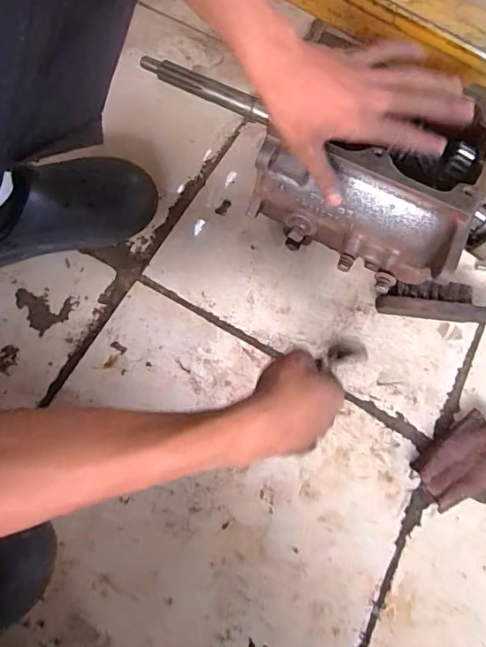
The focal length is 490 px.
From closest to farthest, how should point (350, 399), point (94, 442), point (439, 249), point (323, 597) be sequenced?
point (94, 442) < point (439, 249) < point (323, 597) < point (350, 399)

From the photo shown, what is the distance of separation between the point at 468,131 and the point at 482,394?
308 millimetres

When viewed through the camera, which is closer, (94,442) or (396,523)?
(94,442)

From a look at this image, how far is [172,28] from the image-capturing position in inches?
28.58

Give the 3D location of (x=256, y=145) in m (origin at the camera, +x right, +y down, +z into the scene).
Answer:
(0.019, -0.259, 0.681)

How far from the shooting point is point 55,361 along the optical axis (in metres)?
0.584

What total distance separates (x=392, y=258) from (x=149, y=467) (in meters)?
0.305

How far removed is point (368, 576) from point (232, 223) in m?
0.424

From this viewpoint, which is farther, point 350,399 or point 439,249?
point 350,399

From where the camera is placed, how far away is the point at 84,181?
0.575 meters

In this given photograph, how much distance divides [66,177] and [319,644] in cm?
56.3

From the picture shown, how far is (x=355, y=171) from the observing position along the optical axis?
0.447 metres

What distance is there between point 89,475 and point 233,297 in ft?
1.082

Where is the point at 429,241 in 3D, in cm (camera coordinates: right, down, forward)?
(17.5, -8.0, 46.3)

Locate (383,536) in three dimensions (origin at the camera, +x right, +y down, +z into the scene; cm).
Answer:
(14.6, 21.6, 56.1)

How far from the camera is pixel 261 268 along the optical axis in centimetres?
63.5

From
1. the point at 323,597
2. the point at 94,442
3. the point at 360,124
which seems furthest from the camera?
the point at 323,597

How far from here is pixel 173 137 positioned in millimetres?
676

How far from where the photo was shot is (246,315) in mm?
615

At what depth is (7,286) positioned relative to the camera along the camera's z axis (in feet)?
1.991

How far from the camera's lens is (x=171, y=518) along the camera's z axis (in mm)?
551

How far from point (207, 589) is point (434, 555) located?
0.774 ft

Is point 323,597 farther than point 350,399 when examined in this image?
No
